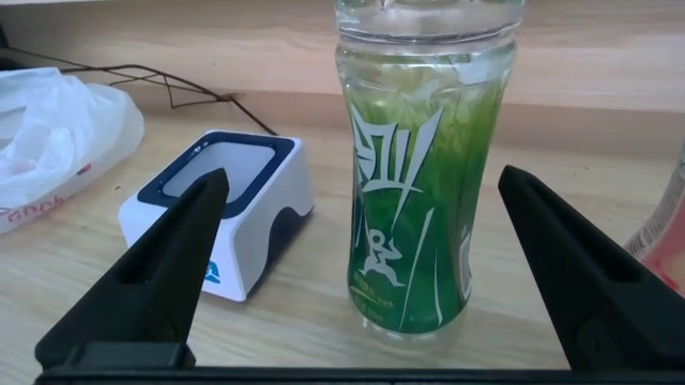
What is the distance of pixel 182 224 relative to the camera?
0.315ft

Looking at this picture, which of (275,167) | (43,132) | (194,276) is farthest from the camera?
(43,132)

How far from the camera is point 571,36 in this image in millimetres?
425

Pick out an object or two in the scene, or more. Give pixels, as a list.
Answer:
- green bottle (416, 214)

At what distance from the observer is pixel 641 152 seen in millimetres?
374

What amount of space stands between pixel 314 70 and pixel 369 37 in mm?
459

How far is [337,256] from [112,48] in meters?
0.687

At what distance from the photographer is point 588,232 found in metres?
0.091

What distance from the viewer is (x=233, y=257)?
23.7 centimetres

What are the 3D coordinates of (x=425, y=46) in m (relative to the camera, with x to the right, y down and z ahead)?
(0.033, -0.057, 0.135)

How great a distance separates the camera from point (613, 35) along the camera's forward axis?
411 mm

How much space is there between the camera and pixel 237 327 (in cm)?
24.2

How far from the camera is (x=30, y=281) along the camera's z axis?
0.291 m

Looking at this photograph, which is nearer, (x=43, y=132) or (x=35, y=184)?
(x=35, y=184)

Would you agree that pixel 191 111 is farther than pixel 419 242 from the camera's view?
Yes

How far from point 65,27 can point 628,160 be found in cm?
95.6

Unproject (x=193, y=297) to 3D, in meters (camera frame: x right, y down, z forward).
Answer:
(-0.040, 0.028, 0.093)

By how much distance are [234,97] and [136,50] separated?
0.798ft
